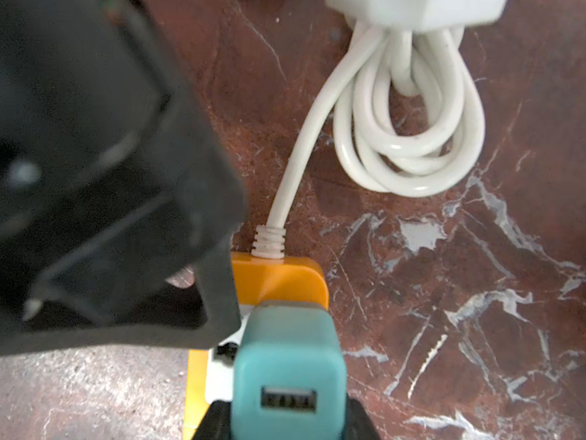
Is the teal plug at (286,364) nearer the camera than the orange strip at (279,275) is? yes
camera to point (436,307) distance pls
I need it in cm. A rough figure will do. 17cm.
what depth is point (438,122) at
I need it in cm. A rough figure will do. Maybe 12cm.
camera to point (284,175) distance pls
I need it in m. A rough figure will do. Approximately 0.15m.
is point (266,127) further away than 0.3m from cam no
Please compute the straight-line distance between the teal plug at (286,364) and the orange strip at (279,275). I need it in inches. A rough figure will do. That's roughly 2in.
